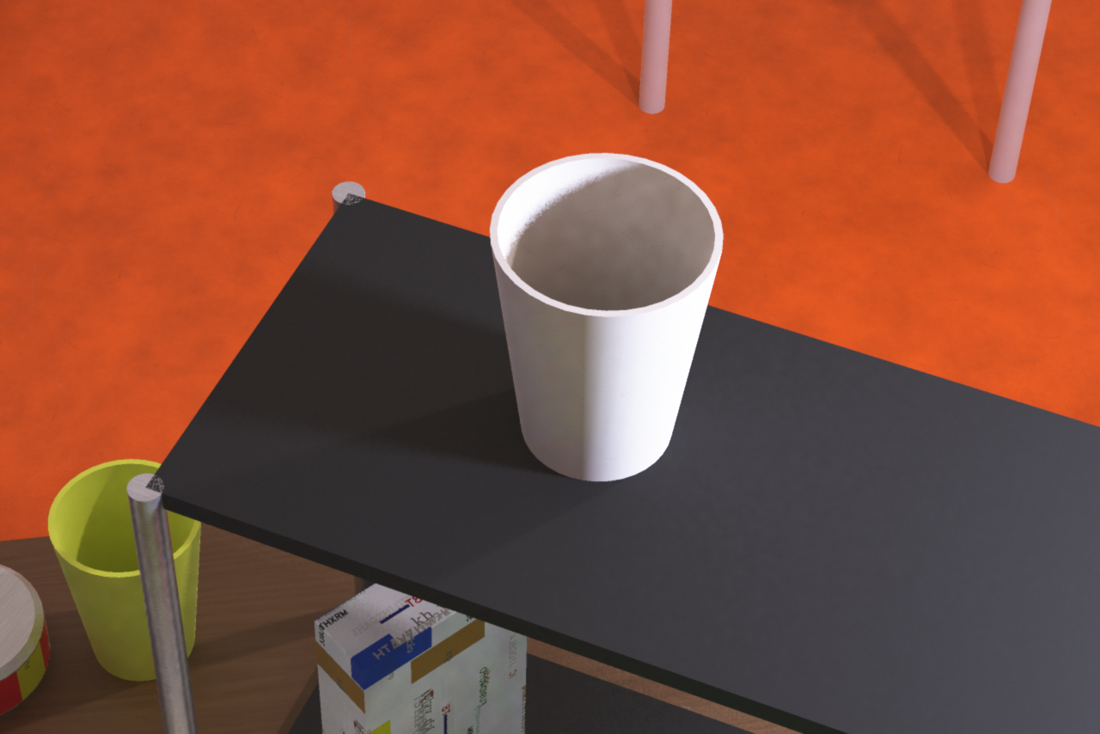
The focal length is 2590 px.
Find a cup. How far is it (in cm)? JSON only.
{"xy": [604, 259], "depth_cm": 103.6}
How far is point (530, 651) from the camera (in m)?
1.352
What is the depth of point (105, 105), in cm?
277.8
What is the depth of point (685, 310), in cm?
96.3
